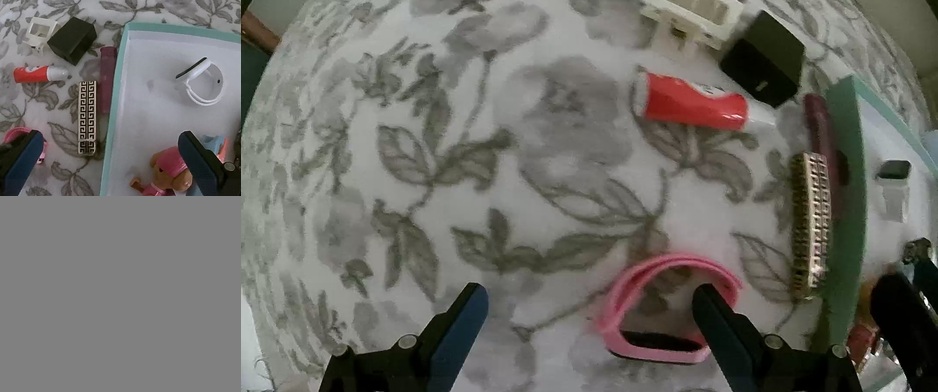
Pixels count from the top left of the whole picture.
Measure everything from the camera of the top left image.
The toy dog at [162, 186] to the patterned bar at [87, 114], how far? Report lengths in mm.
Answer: 102 mm.
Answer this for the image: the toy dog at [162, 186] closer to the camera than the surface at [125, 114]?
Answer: Yes.
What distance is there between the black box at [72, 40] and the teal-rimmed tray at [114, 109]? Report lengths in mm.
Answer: 97 mm.
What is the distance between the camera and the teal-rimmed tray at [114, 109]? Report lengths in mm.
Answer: 151 mm.
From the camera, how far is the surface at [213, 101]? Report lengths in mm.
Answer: 149 mm.
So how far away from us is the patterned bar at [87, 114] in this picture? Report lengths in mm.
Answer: 166 mm.
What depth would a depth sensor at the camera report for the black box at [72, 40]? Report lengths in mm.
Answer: 178 mm.
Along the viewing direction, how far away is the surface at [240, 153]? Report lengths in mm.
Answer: 131 mm.
